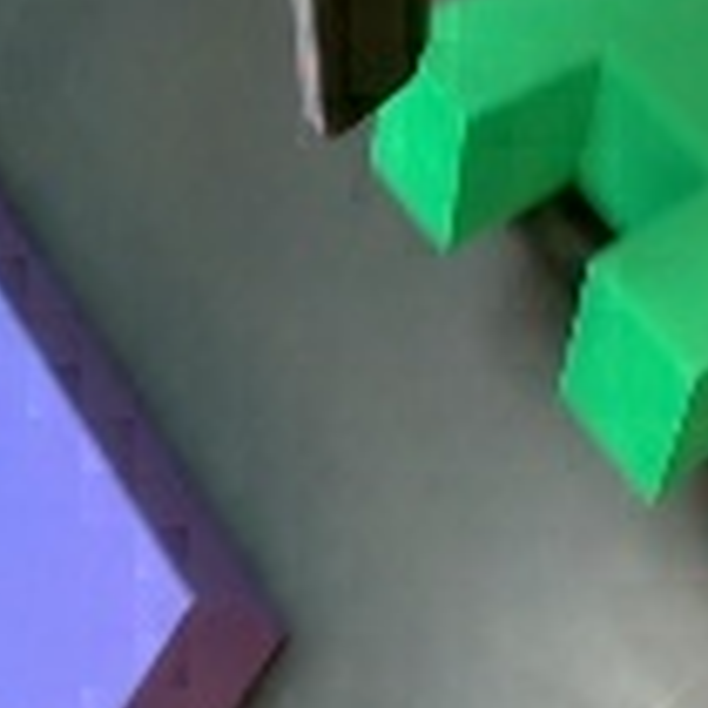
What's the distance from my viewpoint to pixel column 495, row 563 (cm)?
~31 centimetres
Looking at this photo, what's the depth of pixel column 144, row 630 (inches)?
~12 inches
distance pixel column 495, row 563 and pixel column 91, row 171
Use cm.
~20 centimetres
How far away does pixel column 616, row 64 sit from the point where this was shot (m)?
~0.26 metres
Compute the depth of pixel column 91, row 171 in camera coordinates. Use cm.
~42 centimetres
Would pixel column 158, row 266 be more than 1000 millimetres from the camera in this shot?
no
